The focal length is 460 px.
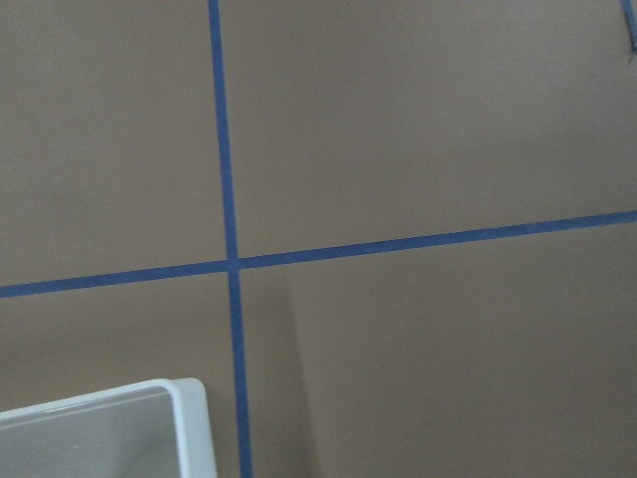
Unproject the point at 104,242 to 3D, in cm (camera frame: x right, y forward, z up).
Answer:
(-18.9, 40.7, -0.1)

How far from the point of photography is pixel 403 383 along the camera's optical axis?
38.7 centimetres

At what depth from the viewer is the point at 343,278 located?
403 mm

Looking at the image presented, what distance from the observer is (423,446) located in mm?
378

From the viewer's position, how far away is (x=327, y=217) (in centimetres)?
41.2

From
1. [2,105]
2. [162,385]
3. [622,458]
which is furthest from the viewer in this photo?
[2,105]

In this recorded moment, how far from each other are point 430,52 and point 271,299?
0.906 feet

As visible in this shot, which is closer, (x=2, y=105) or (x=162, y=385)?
(x=162, y=385)

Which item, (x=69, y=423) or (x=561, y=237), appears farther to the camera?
(x=561, y=237)

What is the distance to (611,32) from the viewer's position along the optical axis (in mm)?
445

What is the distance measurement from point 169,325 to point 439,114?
1.007 ft

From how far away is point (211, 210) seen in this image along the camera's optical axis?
0.412m

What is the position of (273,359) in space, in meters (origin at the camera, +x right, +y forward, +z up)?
(-0.039, 0.390, -0.100)

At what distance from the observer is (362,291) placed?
0.401m

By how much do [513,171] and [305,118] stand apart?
0.196 m

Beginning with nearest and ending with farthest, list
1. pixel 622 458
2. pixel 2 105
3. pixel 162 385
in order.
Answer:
1. pixel 162 385
2. pixel 622 458
3. pixel 2 105

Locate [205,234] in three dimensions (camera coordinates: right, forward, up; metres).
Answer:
(-0.100, 0.409, 0.006)

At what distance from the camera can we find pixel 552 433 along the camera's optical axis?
38.0 cm

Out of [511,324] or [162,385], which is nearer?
[162,385]

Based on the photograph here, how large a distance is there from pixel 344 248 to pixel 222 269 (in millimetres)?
108

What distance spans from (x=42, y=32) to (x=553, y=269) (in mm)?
523

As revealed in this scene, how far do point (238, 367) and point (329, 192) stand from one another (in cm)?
17.1

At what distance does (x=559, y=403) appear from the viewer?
0.384 meters
